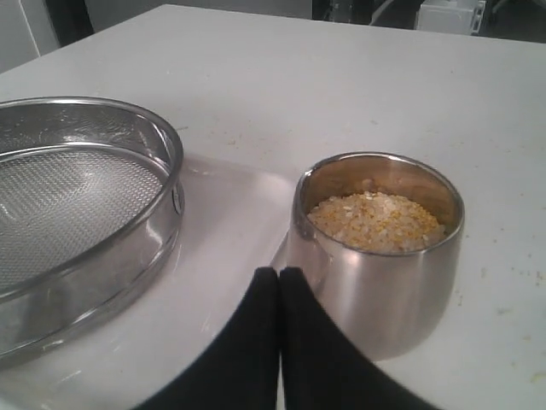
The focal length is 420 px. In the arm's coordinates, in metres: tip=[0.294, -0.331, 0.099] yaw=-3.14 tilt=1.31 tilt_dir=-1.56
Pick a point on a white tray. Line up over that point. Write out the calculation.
White tray: at (111, 369)
Going straight down, the gripper lands: below the image
Error right in the image ≈ -0.078 m
Error up in the image ≈ 0.030 m
Image right, in the arm's axes = (cos(yaw), sin(yaw)) = (cos(-3.14), sin(-3.14)) = (-1.000, -0.002)
Image up, in the arm's axes = (-sin(yaw), cos(yaw)) = (0.002, -1.000)
Move = error right · image right + error up · image up = -0.078 · (-1.000, -0.002) + 0.030 · (0.002, -1.000) = (0.078, -0.030) m
Target = tip + move = (0.294, -0.331) + (0.078, -0.030) = (0.372, -0.361) m
Distance to move = √(0.078² + (-0.030)²) = 0.084 m
Lined up before the move (within 0.02 m)? 0.084 ≥ 0.02, so no
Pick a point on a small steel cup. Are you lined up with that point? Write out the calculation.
Small steel cup: at (386, 299)
Going straight down, the gripper lands: below the image
Error right in the image ≈ 0.041 m
Error up in the image ≈ 0.028 m
Image right, in the arm's axes = (cos(yaw), sin(yaw)) = (cos(-3.14), sin(-3.14)) = (-1.000, -0.002)
Image up, in the arm's axes = (-sin(yaw), cos(yaw)) = (0.002, -1.000)
Move = error right · image right + error up · image up = 0.041 · (-1.000, -0.002) + 0.028 · (0.002, -1.000) = (-0.041, -0.028) m
Target = tip + move = (0.294, -0.331) + (-0.041, -0.028) = (0.253, -0.359) m
Distance to move = √((-0.041)² + (-0.028)²) = 0.050 m
Lined up (within 0.02 m)? 0.050 ≥ 0.02, so no
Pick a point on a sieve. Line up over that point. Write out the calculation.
Sieve: at (91, 196)
Going straight down, the gripper lands: below the image
Error right in the image ≈ -0.130 m
Error up in the image ≈ 0.155 m
Image right, in the arm's axes = (cos(yaw), sin(yaw)) = (cos(-3.14), sin(-3.14)) = (-1.000, -0.002)
Image up, in the arm's axes = (-sin(yaw), cos(yaw)) = (0.002, -1.000)
Move = error right · image right + error up · image up = -0.130 · (-1.000, -0.002) + 0.155 · (0.002, -1.000) = (0.130, -0.155) m
Target = tip + move = (0.294, -0.331) + (0.130, -0.155) = (0.424, -0.486) m
Distance to move = √(0.130² + (-0.155)²) = 0.202 m
Lined up before the move (within 0.02 m)? 0.202 ≥ 0.02, so no
